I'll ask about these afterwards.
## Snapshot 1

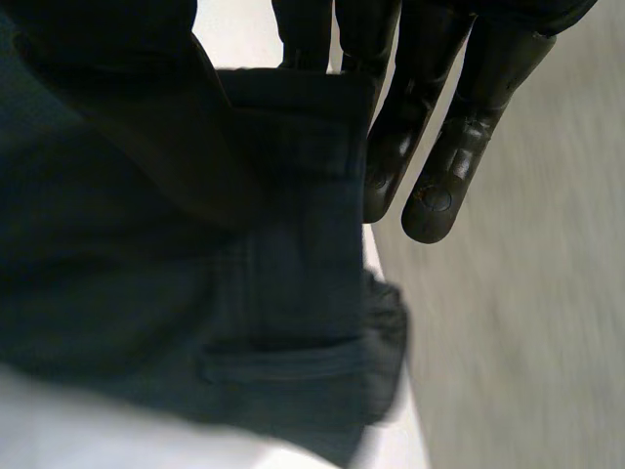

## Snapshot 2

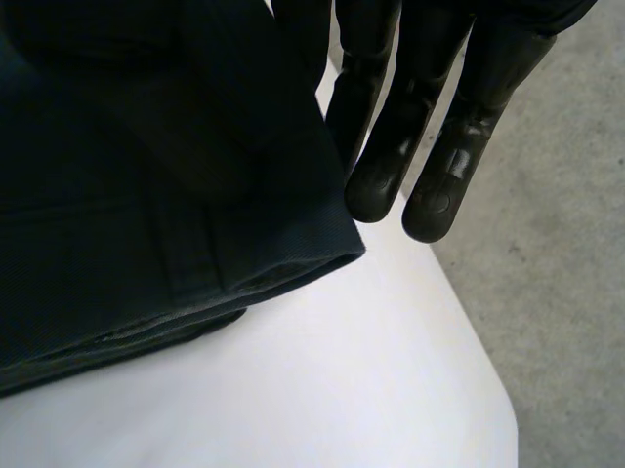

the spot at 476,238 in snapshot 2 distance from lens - 57.3 cm.
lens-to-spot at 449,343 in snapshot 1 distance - 60.8 cm.
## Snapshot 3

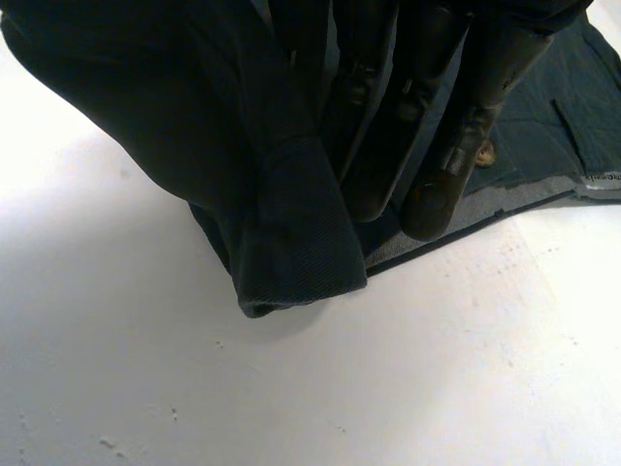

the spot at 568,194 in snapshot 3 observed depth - 23.5 cm.
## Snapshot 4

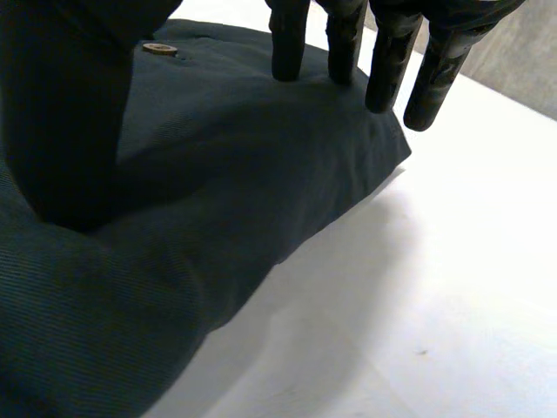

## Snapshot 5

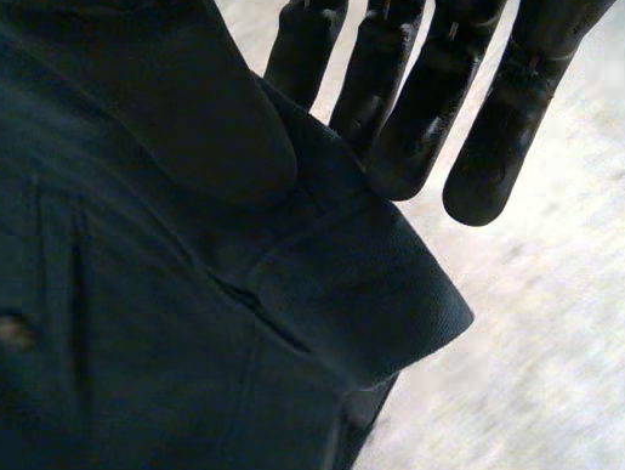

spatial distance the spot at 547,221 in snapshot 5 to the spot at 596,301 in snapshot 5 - 12.3 cm.
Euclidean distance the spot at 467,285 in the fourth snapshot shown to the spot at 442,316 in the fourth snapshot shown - 2.9 cm.
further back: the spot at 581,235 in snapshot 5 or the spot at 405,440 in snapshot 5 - The spot at 581,235 in snapshot 5.
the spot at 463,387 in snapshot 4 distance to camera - 12.6 cm.
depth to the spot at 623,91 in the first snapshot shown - 51.2 cm.
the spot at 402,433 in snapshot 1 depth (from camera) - 56.1 cm.
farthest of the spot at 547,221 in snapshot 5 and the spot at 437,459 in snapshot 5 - The spot at 547,221 in snapshot 5.
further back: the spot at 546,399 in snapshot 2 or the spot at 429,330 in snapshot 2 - The spot at 546,399 in snapshot 2.
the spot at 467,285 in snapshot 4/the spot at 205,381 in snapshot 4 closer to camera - The spot at 205,381 in snapshot 4.
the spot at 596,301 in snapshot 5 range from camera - 59.2 cm.
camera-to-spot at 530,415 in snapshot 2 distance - 59.0 cm.
